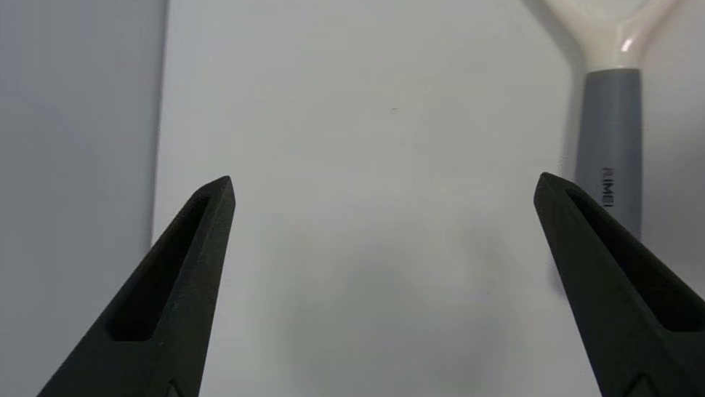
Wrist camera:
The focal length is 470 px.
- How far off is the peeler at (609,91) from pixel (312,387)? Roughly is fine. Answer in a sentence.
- Taking depth into account, pixel (312,387) and the peeler at (609,91) are 22cm apart.
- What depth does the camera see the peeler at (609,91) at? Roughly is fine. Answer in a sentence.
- From the lens, the peeler at (609,91) is about 17cm away.
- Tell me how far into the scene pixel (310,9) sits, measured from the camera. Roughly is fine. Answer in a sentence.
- Judging by eye, pixel (310,9) is 24cm from the camera.
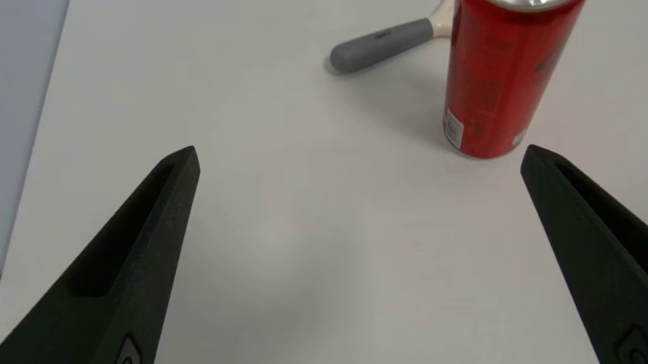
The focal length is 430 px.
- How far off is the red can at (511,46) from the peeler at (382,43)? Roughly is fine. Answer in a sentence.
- Taking depth into account, the peeler at (382,43) and the red can at (511,46) are 15cm apart.
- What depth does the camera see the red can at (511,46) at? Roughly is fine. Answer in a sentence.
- From the lens, the red can at (511,46) is about 19cm away.
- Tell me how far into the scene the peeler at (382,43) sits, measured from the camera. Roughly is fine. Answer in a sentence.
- Judging by eye, the peeler at (382,43) is 33cm from the camera.
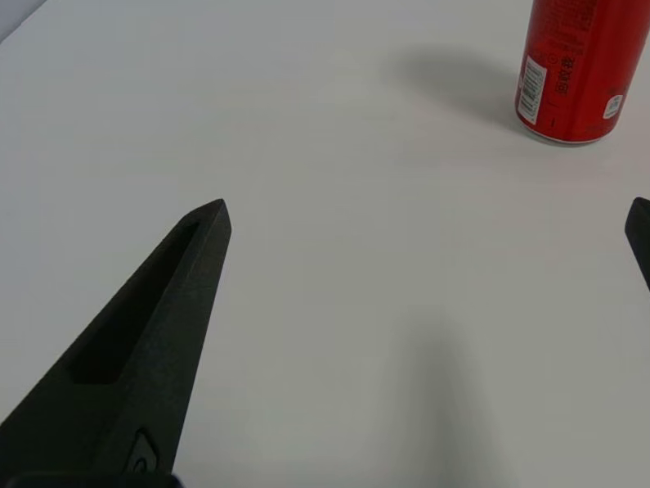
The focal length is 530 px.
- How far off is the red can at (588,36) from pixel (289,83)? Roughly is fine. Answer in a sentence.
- Taking depth into account, pixel (289,83) and the red can at (588,36) are 18cm apart.
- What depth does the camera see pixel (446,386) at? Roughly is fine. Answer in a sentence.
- From the lens, pixel (446,386) is about 18cm away.
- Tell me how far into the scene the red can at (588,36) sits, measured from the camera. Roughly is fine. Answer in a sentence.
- Judging by eye, the red can at (588,36) is 23cm from the camera.
